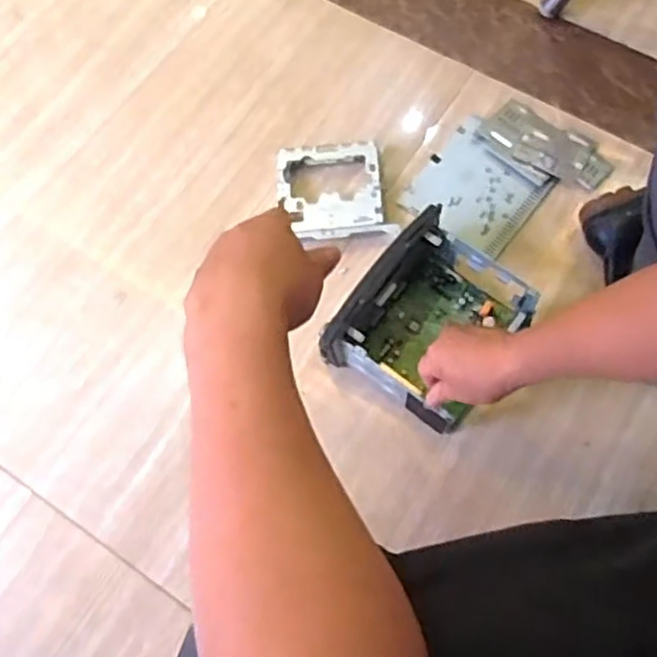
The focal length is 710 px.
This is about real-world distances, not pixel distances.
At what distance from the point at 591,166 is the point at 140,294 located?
0.633 m

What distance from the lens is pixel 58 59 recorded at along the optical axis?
1.115m

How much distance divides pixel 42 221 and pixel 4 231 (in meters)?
0.051

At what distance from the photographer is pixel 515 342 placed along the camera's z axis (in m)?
0.629

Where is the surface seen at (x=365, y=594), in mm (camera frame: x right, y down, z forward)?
(17, 116, 318)

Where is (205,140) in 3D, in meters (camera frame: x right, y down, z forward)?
(-0.182, -0.280, 1.056)

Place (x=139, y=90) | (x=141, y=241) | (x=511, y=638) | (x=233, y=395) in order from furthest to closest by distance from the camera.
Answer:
(x=139, y=90) → (x=141, y=241) → (x=511, y=638) → (x=233, y=395)

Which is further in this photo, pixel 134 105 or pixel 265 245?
pixel 134 105

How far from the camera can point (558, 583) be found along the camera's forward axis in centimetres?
44.0

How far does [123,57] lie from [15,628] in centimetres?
80.2

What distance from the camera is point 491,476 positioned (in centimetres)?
84.0

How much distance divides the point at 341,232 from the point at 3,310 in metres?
0.452

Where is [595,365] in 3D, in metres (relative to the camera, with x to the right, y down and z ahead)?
(0.217, 0.030, 0.567)

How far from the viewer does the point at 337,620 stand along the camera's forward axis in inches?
11.92

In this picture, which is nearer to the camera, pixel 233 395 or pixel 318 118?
pixel 233 395

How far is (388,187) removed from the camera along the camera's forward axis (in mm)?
972

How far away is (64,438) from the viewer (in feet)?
2.952

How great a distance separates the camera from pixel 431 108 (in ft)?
3.315

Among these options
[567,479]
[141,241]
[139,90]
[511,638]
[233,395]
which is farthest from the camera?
[139,90]

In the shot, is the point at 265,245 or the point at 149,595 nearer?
the point at 265,245

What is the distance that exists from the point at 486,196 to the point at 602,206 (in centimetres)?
15.7

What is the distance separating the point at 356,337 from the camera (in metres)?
0.800

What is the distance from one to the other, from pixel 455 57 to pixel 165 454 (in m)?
0.695
